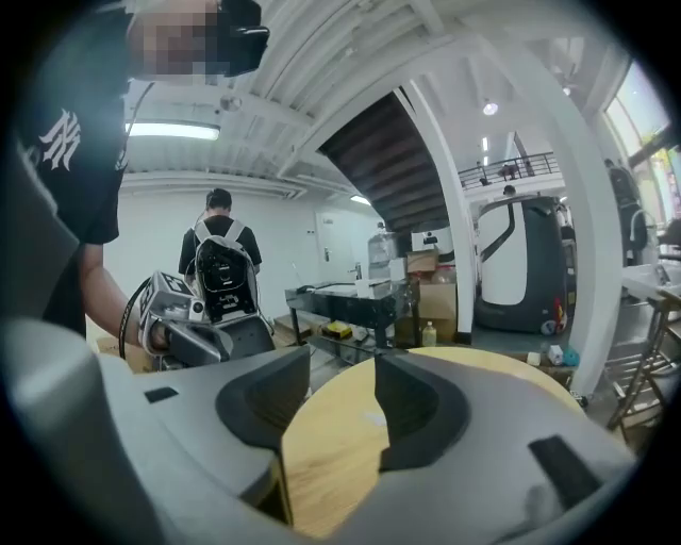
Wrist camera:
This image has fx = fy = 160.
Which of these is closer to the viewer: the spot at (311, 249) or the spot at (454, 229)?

spot at (454, 229)

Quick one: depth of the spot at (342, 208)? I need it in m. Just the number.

4.03

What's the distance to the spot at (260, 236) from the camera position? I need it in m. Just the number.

2.67

